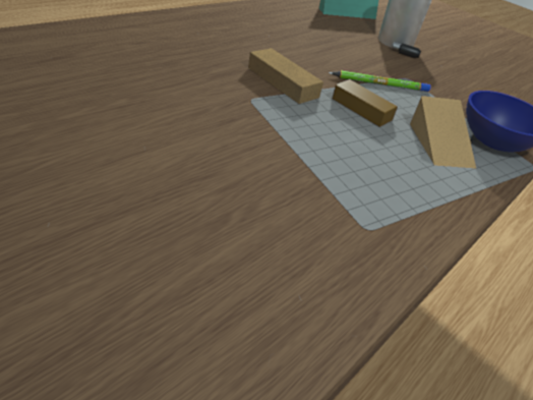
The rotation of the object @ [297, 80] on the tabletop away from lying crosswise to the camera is 51°.
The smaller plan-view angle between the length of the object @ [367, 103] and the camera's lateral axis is 46°.
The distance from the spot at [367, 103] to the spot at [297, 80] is 88 mm.
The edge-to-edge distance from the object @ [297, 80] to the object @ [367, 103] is 16 mm.
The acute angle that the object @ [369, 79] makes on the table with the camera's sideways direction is 1°.
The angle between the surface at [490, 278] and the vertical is 90°.
